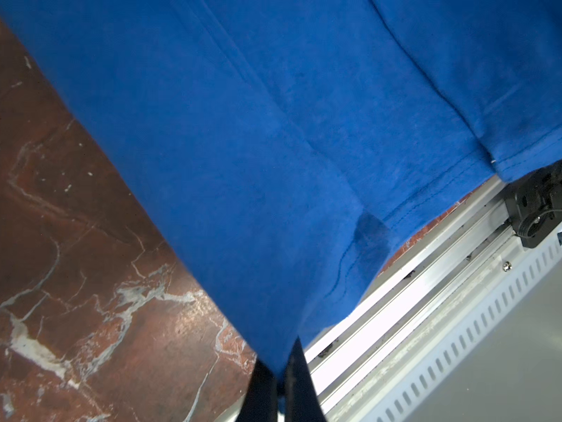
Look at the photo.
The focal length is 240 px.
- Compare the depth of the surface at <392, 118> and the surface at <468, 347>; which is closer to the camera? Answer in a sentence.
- Between the surface at <392, 118> and the surface at <468, 347>, the one that comes first in depth is the surface at <392, 118>.
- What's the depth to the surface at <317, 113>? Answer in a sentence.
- The surface at <317, 113> sits 141 mm from the camera.
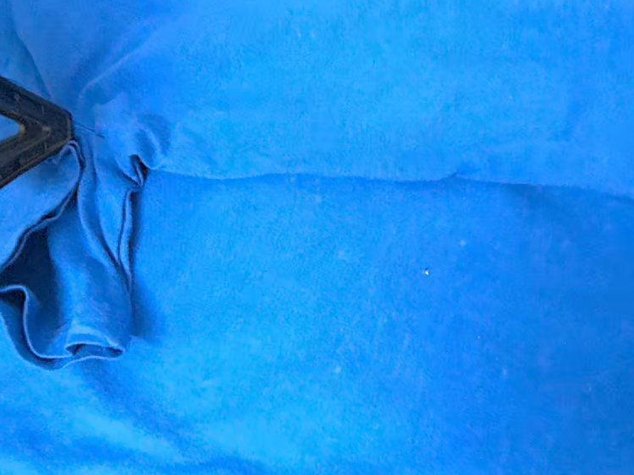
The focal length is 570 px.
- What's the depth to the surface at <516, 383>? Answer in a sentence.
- The surface at <516, 383> sits 184 mm from the camera.
